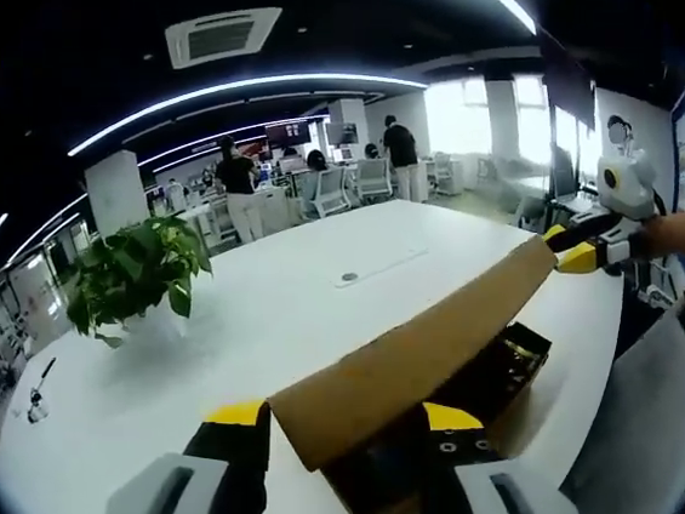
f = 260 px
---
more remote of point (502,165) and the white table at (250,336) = point (502,165)
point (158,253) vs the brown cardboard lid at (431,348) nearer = brown cardboard lid at (431,348)
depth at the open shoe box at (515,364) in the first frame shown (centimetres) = 22.7
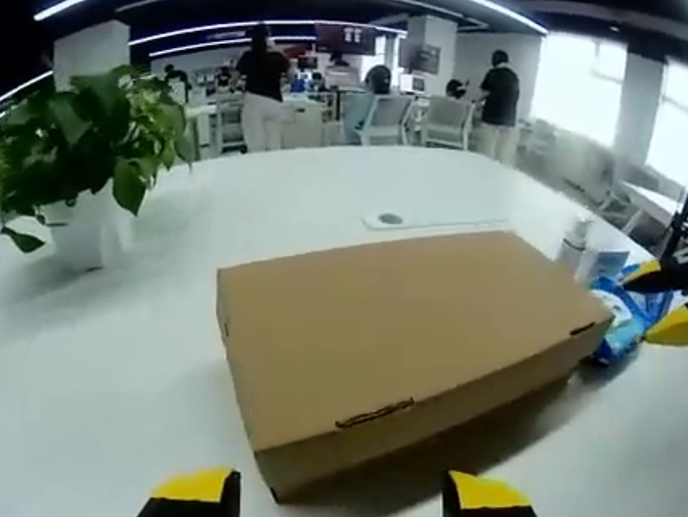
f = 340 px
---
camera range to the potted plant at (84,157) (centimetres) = 31.5
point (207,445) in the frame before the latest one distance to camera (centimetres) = 5.9
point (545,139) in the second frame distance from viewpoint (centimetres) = 383.3
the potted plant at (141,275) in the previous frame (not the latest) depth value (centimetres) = 35.8
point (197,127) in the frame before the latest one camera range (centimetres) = 476.0
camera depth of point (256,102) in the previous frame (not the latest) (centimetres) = 451.9
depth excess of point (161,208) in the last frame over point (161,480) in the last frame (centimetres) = 43.2
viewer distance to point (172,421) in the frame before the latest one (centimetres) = 28.4
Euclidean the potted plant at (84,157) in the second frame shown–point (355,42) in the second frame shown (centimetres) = 316.6
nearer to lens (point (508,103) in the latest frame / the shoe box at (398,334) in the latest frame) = shoe box at (398,334) in the latest frame
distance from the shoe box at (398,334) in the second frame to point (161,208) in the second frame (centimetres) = 59.5
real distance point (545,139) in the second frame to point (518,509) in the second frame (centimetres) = 493.8
